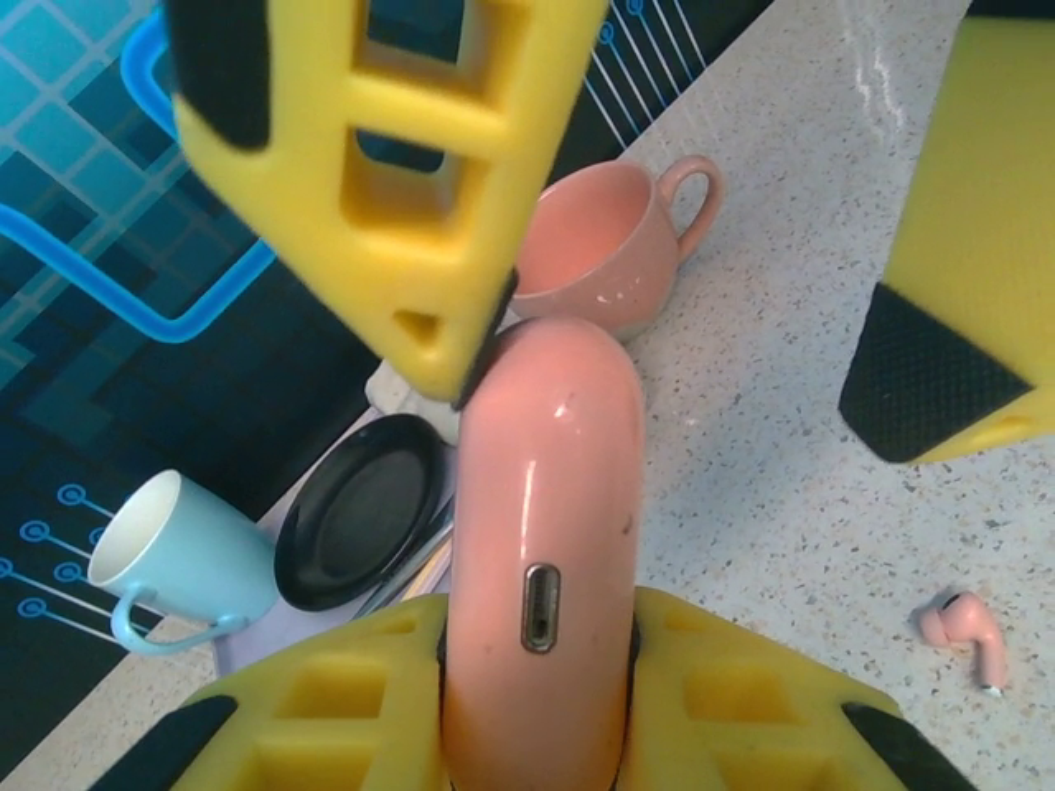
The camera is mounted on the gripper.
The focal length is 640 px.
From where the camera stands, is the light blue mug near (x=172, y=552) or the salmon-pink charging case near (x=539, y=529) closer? the salmon-pink charging case
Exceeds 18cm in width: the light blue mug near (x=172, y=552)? no
